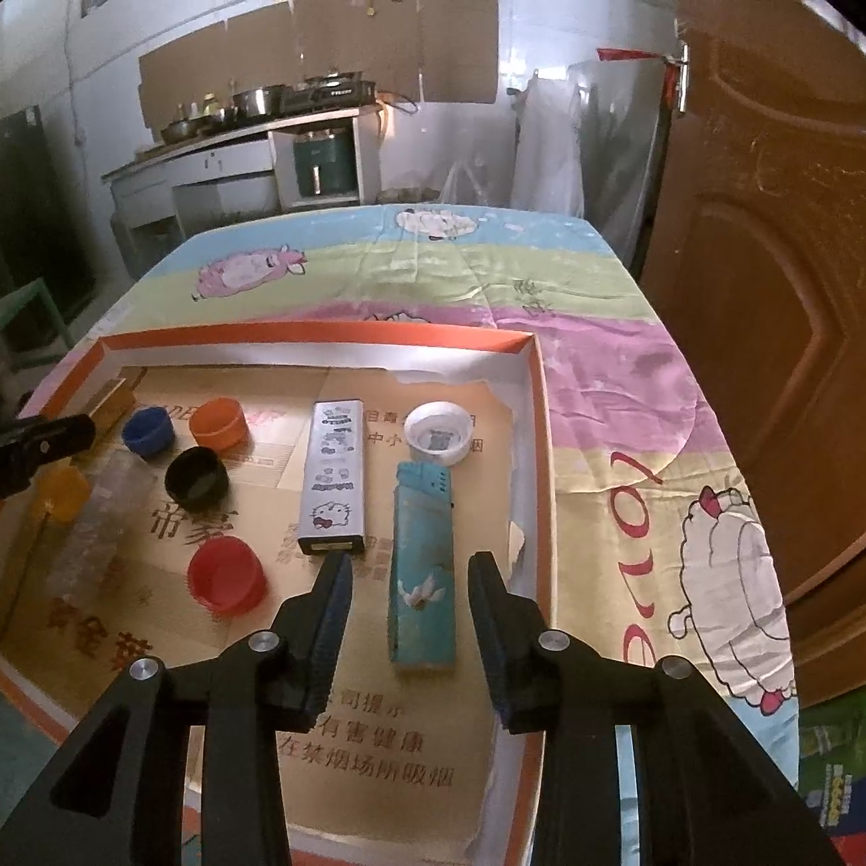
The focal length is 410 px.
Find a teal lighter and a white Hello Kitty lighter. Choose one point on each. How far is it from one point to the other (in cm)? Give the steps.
Teal lighter: pixel (424, 567), depth ≈ 14.2 cm
White Hello Kitty lighter: pixel (332, 477), depth ≈ 16.4 cm
Gap in the image plane ≈ 4.8 cm
Depth gap = 16.4 − 14.2 = 2.2 cm
Straight-line distance = √(gap in the image plane² + depth gap²) = √(4.8² + 2.2²) = 5.3 cm
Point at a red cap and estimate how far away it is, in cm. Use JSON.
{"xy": [224, 575], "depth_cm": 14.1}
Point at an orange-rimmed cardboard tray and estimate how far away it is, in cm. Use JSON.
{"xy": [537, 427], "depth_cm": 16.7}
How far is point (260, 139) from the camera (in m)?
1.110
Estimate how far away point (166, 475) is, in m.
0.167
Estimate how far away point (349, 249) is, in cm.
34.8
